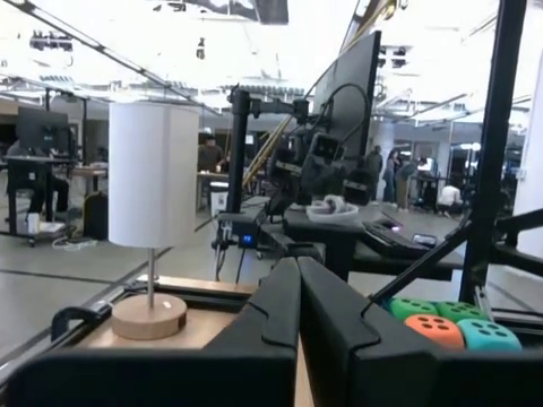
Tell me how far it is between the point at <466, 129> and the point at <42, 159>. I need it in m. Format: JSON -> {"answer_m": 5.57}
Tell me which of the point at <388, 118> and the point at <42, 159> sits nearer to the lens. Format: JSON -> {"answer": "point at <42, 159>"}
Camera-to-point at <20, 199> range, in m? Format: JSON -> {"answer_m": 4.50}
